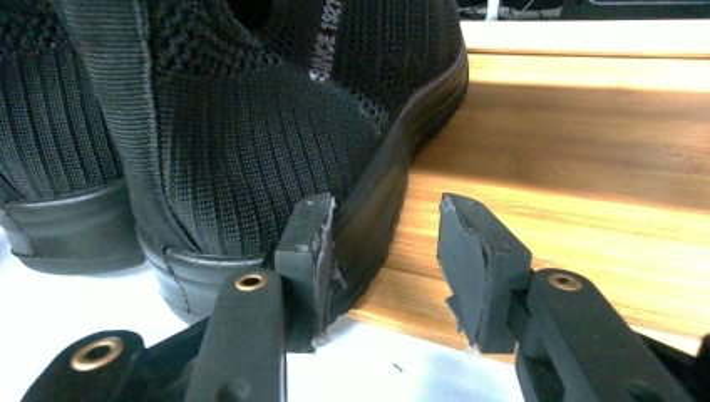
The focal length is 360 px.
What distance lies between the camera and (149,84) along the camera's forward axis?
7.9 cm

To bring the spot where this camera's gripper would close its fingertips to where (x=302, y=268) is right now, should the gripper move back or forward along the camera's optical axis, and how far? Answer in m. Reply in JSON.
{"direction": "back", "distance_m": 0.040}

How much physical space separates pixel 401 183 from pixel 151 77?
0.354 ft

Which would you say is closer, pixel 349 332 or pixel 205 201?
pixel 205 201

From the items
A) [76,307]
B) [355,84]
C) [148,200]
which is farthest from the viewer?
[76,307]

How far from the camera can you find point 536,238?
0.146 meters

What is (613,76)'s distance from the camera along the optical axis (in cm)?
21.2

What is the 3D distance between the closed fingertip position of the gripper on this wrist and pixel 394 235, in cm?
4.6

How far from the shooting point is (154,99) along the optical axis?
0.265 ft

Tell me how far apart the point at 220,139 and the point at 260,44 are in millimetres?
32

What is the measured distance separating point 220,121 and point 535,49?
0.232 metres

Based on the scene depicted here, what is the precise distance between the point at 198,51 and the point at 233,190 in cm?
3.5

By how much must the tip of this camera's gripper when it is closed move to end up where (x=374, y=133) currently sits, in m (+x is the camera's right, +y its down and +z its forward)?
(-0.001, -0.034, 0.022)

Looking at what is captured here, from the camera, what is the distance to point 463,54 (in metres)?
0.211

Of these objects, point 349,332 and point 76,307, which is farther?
point 76,307

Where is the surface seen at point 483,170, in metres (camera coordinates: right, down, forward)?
(0.063, -0.016, 0.178)

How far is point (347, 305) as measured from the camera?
132 mm

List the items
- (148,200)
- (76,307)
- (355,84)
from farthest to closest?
(76,307), (355,84), (148,200)

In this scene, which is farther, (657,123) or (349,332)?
(657,123)

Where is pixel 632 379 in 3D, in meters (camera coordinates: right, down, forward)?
(0.038, 0.024, 0.049)

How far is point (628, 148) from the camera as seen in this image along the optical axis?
17.2 cm

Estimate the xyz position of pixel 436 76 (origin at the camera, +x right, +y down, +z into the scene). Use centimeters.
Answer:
(4.2, -6.3, 18.3)

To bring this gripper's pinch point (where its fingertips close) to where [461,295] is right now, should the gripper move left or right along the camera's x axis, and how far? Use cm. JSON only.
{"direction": "right", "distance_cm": 1.7}

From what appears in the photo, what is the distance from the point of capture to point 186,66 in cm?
8.4

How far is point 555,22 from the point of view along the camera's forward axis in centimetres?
28.1

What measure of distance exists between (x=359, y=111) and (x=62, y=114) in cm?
10.3

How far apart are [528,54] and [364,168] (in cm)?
18.5
